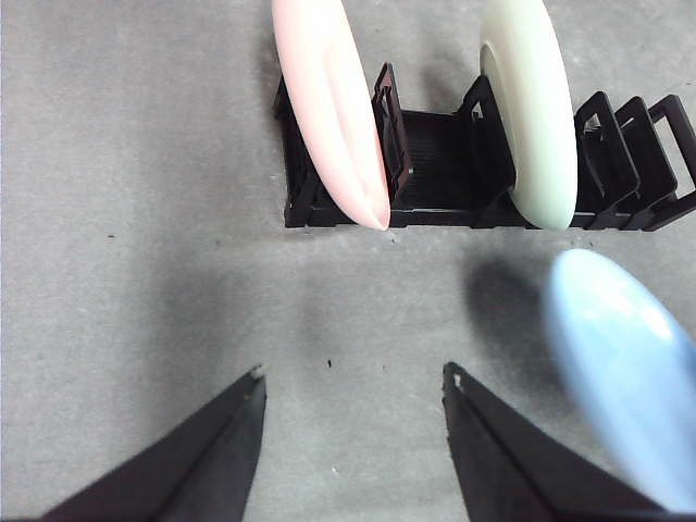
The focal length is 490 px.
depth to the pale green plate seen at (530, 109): 12.5 inches
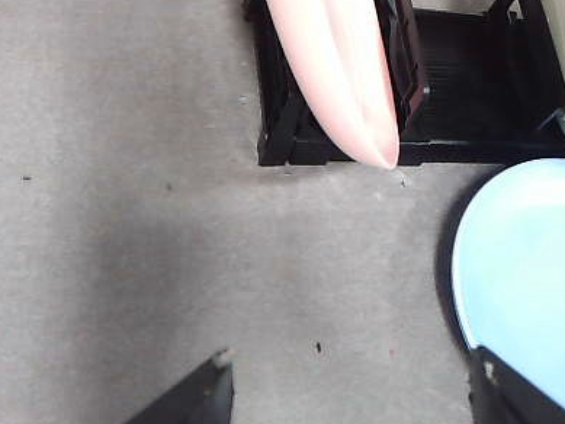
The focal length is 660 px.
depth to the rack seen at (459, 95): 17.6 inches
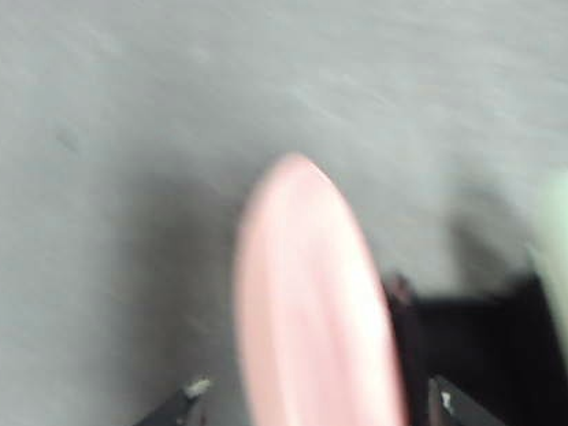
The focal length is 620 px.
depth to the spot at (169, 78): 19.0 inches
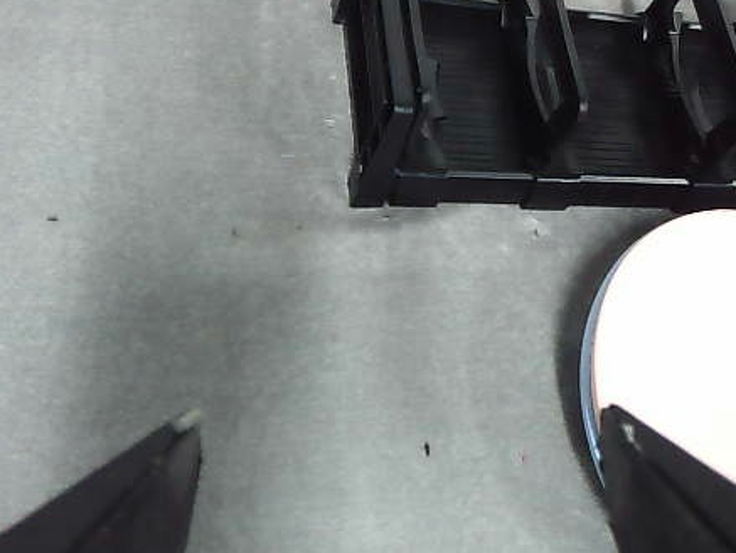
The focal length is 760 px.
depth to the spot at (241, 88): 14.3 inches
